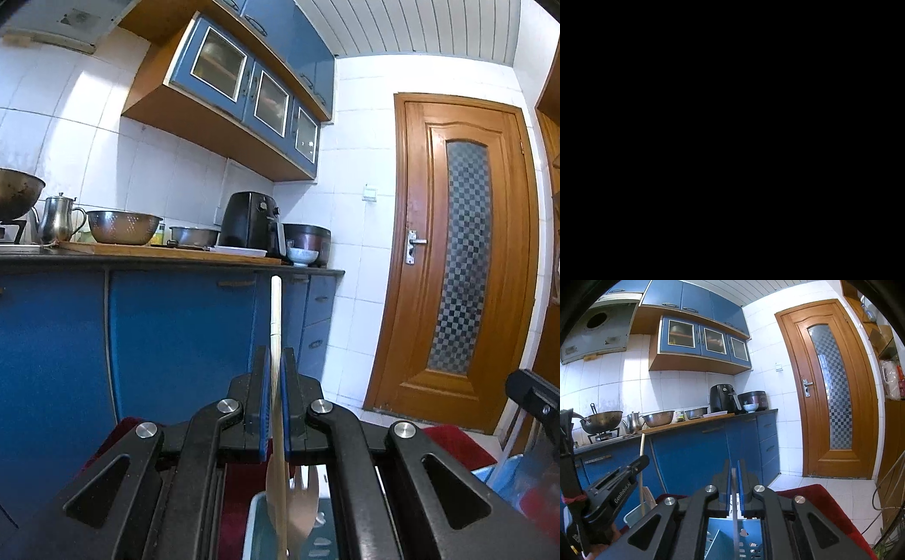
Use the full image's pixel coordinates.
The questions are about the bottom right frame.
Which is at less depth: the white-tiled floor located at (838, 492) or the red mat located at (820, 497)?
the red mat
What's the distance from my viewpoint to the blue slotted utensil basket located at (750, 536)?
11.6cm
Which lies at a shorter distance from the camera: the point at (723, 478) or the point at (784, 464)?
the point at (723, 478)
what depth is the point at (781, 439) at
143.3cm
